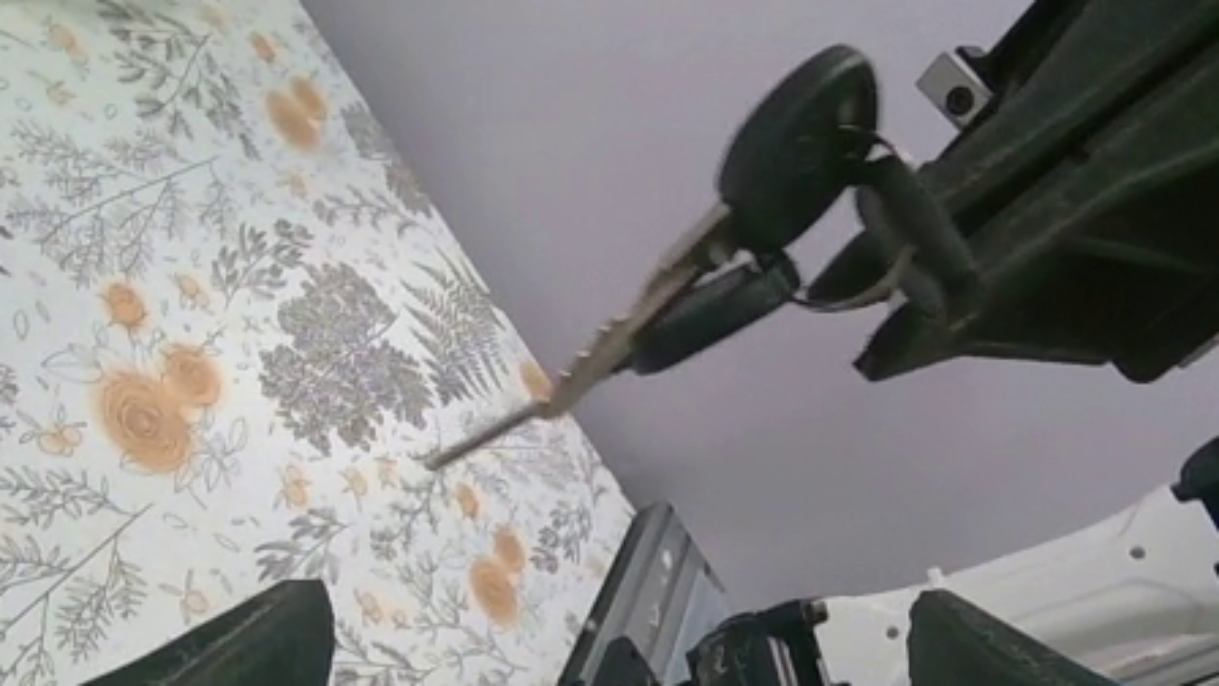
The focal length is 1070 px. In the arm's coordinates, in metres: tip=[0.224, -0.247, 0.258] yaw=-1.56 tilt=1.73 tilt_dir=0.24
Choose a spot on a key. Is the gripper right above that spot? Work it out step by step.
Key: at (795, 142)
Going straight down, the gripper lands: below the picture
Error right in the picture ≈ -0.040 m
Error up in the picture ≈ 0.004 m
Picture right, in the arm's axes = (cos(yaw), sin(yaw)) = (cos(-1.56), sin(-1.56)) = (0.011, -1.000)
Picture up, in the arm's axes = (-sin(yaw), cos(yaw)) = (1.000, 0.011)
Move = error right × picture right + error up × picture up = -0.040 × (0.011, -1.000) + 0.004 × (1.000, 0.011) = (0.004, 0.040) m
Goal = tip + move = (0.224, -0.247) + (0.004, 0.040) = (0.228, -0.207) m
Distance to move = √(0.004² + 0.040²) = 0.040 m
Lined up (within 0.02 m)? 0.040 ≥ 0.02, so no
